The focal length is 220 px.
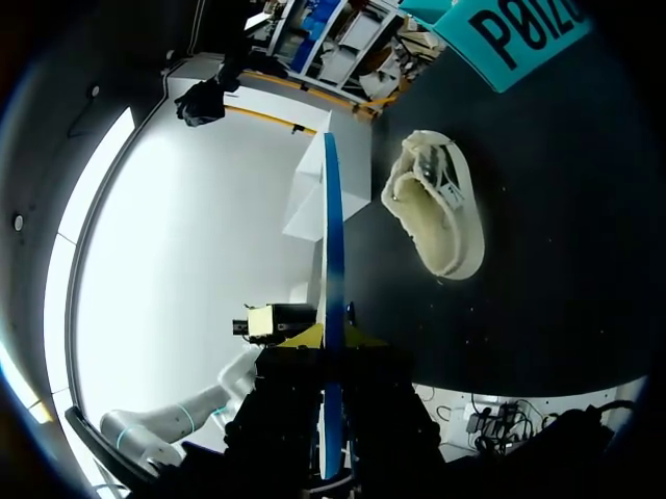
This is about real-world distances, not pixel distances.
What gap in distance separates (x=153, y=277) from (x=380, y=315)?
1667 mm

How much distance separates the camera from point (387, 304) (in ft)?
1.287

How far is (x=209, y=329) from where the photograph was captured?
52.87 inches

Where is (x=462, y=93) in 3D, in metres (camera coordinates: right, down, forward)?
(0.240, -0.289, 0.285)

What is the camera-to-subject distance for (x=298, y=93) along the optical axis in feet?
6.117

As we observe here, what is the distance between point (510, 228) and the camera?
0.201 meters

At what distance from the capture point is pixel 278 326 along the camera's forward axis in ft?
0.717

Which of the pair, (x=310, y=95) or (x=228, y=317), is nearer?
(x=228, y=317)

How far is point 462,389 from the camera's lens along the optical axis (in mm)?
199

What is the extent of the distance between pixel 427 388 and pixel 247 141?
2.286 meters

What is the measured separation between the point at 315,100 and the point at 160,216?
1.875m

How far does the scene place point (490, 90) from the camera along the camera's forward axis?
22.4cm

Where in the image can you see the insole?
[330,230]

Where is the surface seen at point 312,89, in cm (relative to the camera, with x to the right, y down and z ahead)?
(-21.0, -149.8, 170.6)

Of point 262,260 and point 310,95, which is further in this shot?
point 310,95

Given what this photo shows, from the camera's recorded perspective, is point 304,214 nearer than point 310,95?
Yes

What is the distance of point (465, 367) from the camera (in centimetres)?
20.9

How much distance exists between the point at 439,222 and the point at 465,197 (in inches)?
2.07
